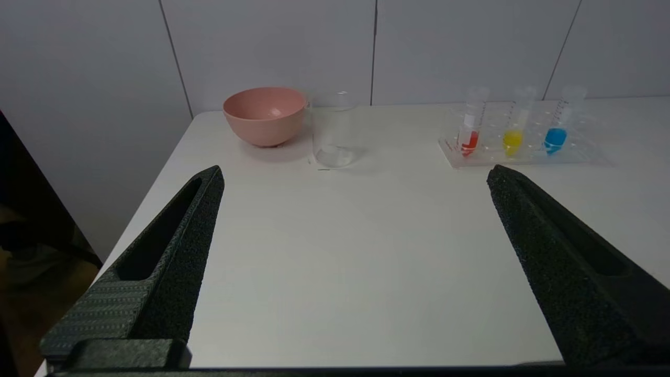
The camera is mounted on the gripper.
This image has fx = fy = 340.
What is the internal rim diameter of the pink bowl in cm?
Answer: 13.7 centimetres
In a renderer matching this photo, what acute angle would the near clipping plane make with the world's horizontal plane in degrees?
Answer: 50 degrees
